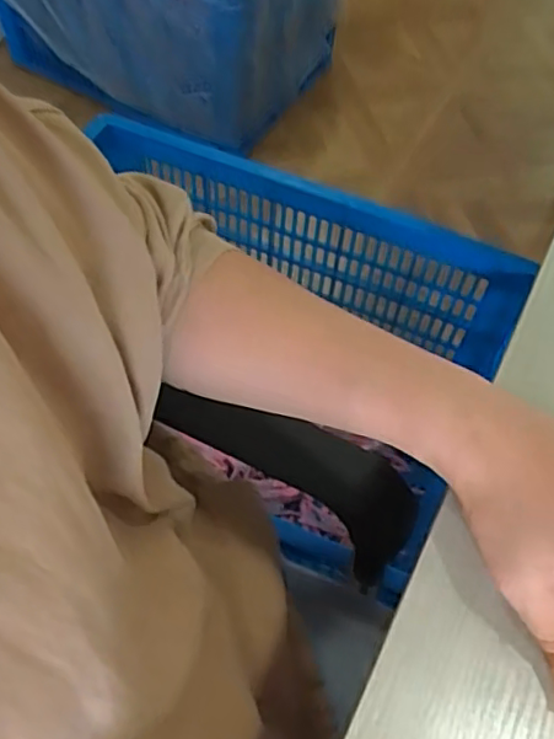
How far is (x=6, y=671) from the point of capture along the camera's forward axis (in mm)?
215

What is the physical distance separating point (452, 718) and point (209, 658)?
0.133 metres

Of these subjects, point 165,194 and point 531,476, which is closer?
point 531,476

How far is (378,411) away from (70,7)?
118.6cm

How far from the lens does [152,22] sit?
1.146m

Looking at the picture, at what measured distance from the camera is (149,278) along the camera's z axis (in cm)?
31.4

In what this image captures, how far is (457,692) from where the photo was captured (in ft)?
0.993

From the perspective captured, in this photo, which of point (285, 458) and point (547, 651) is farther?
point (285, 458)

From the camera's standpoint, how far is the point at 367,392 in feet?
1.105

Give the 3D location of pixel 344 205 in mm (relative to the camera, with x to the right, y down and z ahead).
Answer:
(84, -204, 863)

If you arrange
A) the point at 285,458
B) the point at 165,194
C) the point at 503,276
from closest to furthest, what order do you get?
the point at 165,194, the point at 285,458, the point at 503,276

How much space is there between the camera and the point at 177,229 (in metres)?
0.361

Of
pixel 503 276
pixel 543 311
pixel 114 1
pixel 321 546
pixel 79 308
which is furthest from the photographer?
pixel 114 1

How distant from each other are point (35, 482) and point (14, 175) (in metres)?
0.106

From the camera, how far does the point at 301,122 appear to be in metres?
1.374

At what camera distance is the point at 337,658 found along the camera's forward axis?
0.469 metres

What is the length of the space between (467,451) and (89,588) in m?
0.169

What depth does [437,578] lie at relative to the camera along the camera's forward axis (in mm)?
326

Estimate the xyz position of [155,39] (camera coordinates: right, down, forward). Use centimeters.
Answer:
(-20.6, -55.8, 117.1)

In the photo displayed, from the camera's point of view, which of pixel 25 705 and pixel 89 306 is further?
pixel 89 306

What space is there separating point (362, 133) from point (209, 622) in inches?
45.18

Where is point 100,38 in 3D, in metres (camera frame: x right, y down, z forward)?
(-0.316, -0.591, 1.236)

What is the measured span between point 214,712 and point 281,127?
1.203 metres
